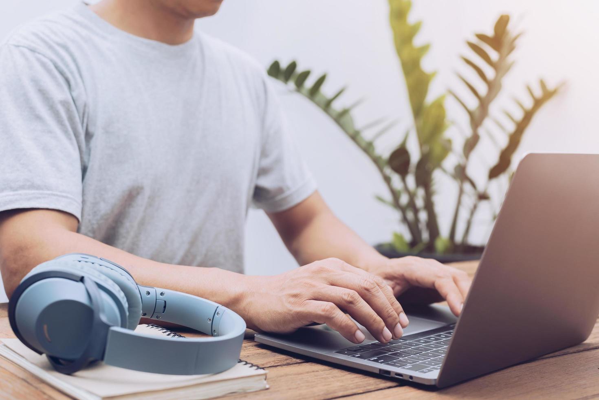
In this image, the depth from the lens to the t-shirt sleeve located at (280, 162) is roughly 115 centimetres.
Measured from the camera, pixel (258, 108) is 116 centimetres away.
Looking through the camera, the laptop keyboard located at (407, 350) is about 71 centimetres away.
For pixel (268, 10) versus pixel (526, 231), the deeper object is pixel (268, 10).
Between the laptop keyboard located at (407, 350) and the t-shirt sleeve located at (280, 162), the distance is 49 centimetres.
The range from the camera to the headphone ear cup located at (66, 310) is 60 centimetres.
